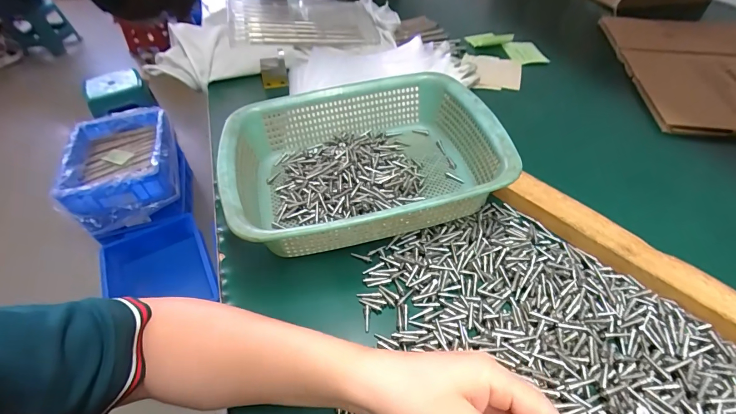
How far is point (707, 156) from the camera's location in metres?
0.505

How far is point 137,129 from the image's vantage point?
118.8 cm

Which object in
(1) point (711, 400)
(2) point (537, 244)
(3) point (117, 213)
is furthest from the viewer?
(3) point (117, 213)

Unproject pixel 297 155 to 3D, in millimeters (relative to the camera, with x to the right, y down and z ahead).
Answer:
(-92, -67, 470)

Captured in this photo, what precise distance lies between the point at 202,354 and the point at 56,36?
2.171 meters

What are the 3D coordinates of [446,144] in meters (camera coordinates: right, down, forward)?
(0.102, -0.082, 0.472)

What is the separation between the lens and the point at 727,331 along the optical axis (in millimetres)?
311

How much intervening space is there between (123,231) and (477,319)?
1167 mm

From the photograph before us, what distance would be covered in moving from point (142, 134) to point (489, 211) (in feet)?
3.882

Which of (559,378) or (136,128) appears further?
(136,128)

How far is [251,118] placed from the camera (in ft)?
1.435

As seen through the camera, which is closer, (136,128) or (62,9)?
(136,128)

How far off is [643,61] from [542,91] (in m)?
0.206

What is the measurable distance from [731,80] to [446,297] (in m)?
0.627

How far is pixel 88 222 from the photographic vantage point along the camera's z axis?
40.36 inches

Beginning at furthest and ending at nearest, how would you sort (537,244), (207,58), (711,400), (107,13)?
(107,13) → (207,58) → (537,244) → (711,400)

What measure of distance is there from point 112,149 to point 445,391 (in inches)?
52.99

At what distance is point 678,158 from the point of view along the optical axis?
1.701 feet

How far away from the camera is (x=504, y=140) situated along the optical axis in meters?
0.381

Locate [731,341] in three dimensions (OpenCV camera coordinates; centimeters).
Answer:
(31.3, 11.5, 31.0)

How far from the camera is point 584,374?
29.5 cm

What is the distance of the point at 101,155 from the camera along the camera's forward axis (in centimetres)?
113.5

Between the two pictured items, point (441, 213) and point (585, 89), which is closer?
point (441, 213)
